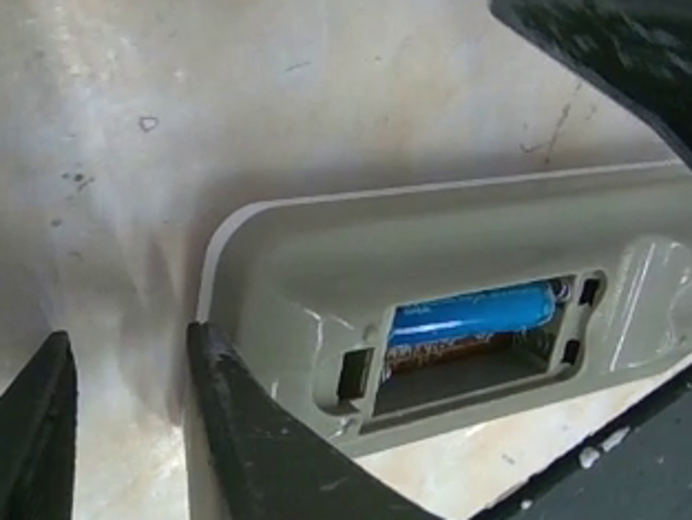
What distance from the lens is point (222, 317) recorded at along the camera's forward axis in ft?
0.515

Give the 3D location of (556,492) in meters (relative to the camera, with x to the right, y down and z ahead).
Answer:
(0.051, 0.059, 0.261)

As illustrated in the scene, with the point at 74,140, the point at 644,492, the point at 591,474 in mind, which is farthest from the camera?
the point at 644,492

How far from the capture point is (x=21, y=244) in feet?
0.441

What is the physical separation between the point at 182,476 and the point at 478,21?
0.098m

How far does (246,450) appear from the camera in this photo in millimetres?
97

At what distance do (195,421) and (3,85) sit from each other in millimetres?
55

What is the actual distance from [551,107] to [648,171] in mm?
23

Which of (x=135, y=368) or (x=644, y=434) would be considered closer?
(x=135, y=368)

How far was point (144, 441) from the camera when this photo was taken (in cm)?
16.6

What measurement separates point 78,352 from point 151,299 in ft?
0.048

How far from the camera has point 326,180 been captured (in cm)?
16.9

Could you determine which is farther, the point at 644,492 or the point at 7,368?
the point at 644,492

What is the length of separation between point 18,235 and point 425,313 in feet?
0.247

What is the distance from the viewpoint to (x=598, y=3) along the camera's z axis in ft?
0.412

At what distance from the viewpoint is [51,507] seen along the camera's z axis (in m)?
0.103

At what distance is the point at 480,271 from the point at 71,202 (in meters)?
0.075

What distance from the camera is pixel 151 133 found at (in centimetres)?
14.2

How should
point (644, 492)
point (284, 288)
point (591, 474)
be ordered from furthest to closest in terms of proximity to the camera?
1. point (644, 492)
2. point (591, 474)
3. point (284, 288)

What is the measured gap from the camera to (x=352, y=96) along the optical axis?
165 millimetres

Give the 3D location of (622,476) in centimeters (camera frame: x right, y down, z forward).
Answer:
(7.1, 5.8, 27.9)

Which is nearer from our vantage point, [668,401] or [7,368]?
[7,368]

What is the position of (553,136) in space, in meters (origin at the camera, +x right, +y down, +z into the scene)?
(0.040, -0.025, 0.203)
